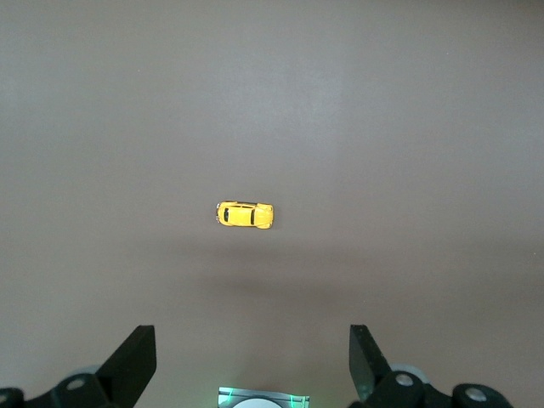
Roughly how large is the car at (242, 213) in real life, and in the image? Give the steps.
True size ≈ 11.0 cm
Opposite edges: (216, 211), (273, 217)
Size in the image = √((273 - 216)² + (217 - 211)²) = 57 px
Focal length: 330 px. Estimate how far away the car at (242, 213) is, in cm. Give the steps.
Distance from the camera = focal length × true size / size in the image = 330 × 11.0 / 57 = 63.7 cm
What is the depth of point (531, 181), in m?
0.623
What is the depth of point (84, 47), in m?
0.605
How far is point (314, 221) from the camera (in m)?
0.646
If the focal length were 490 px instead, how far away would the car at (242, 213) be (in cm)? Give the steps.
Distance from the camera = focal length × true size / size in the image = 490 × 11.0 / 57 = 94.6 cm
